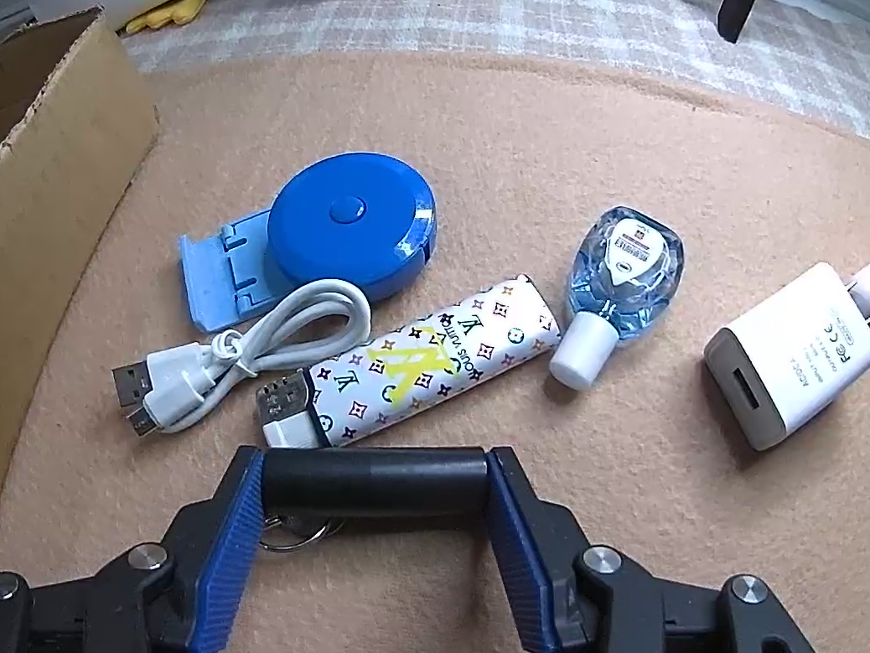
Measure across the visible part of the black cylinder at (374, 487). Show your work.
True span ≈ 1.6 cm
Endpoints: (374, 449), (375, 518)
Apparent span = √((375 − 374)² + (518 − 449)²) = 69 px
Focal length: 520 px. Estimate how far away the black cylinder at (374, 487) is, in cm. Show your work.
Depth = focal length × true span / apparent span = 520 × 1.6 / 69 = 12.1 cm
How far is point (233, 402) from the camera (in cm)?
14.5
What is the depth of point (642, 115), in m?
0.173
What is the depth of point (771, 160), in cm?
15.5
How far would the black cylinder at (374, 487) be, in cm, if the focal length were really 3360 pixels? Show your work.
Depth = focal length × true span / apparent span = 3360 × 1.6 / 69 = 77.9 cm
